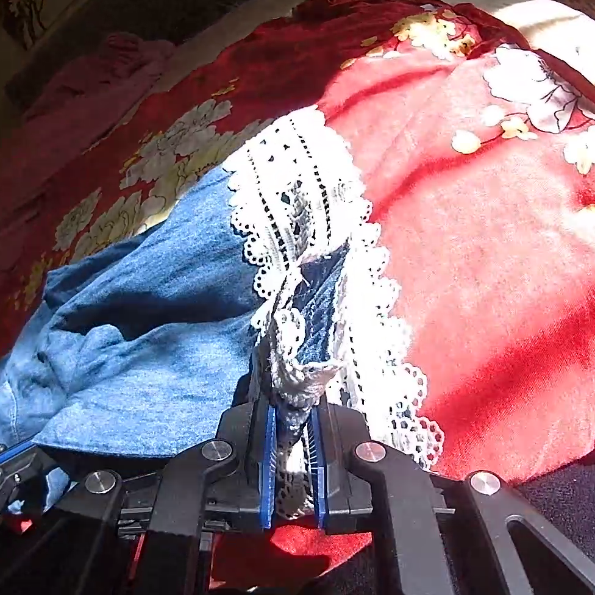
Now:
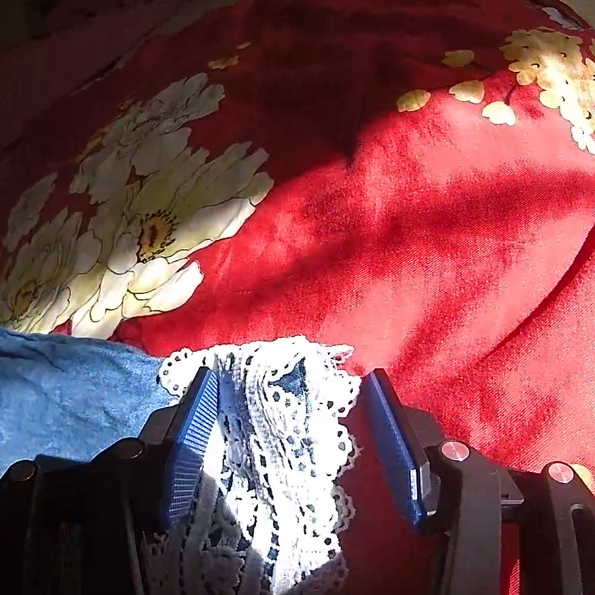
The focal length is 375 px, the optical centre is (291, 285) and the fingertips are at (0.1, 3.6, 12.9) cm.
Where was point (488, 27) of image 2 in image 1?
[385, 23]
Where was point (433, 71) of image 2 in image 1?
[357, 50]
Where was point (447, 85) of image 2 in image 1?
[364, 52]
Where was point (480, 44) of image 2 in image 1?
[381, 32]
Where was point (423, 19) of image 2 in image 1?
[351, 31]
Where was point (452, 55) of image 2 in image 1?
[366, 41]
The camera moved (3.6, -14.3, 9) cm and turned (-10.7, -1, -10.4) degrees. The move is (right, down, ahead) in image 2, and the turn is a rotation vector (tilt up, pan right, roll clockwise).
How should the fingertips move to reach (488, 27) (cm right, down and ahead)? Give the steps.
Same point in image 1: (385, 23)
Lens distortion: too large to triangulate
Estimated depth: about 16.0 cm
Right of the camera: about 11.7 cm
Down from the camera: about -15.3 cm
Offset = (right, down, depth) - fingertips = (11.7, -15.3, 16.0) - (0.1, 3.6, 12.9) = (11.6, -18.9, 3.1) cm
Would the fingertips close on that exact spot? no
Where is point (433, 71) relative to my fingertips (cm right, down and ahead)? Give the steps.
Same point in image 1: (357, 50)
Lens distortion: too large to triangulate
Estimated depth: about 15.6 cm
Right of the camera: about 7.2 cm
Down from the camera: about -10.7 cm
Offset = (right, down, depth) - fingertips = (7.2, -10.7, 15.6) - (0.1, 3.6, 12.9) = (7.1, -14.3, 2.7) cm
Would the fingertips close on that exact spot? no
